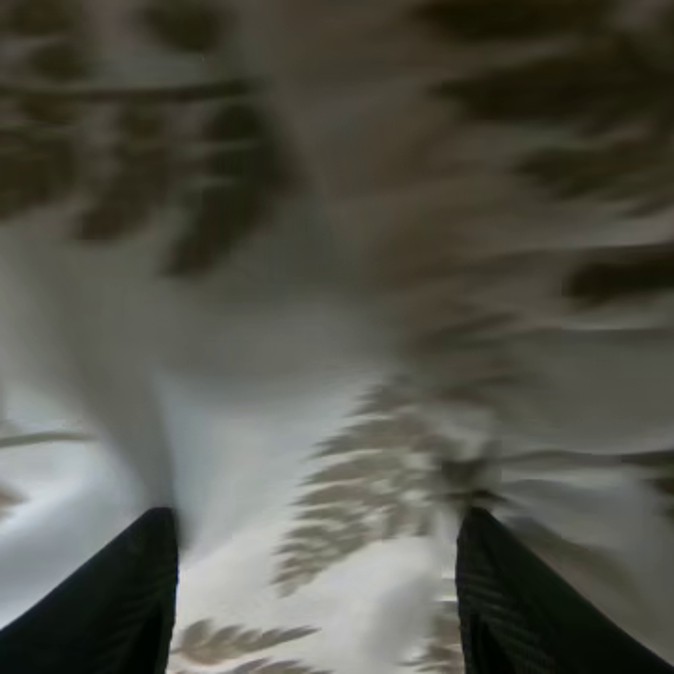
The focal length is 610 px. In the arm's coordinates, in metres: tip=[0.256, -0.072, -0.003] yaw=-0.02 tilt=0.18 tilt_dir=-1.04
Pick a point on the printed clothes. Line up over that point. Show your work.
Printed clothes: pixel (285, 375)
Spot straight below the gripper: (311, 524)
Gap right in the image ≈ -0.004 m
Gap up in the image ≈ 0.028 m
Image right, in the arm's axes = (cos(yaw), sin(yaw)) = (cos(-0.02), sin(-0.02)) = (1.000, -0.020)
Image up, in the arm's axes = (-sin(yaw), cos(yaw)) = (0.020, 1.000)
Move = gap right × image right + gap up × image up = -0.004 × (1.000, -0.020) + 0.028 × (0.020, 1.000) = (-0.003, 0.028) m
Target = tip + move = (0.256, -0.072) + (-0.003, 0.028) = (0.253, -0.044) m
Distance to move = √((-0.003)² + 0.028²) = 0.028 m
Already lined up (within 0.02 m)? 0.028 ≥ 0.02, so no
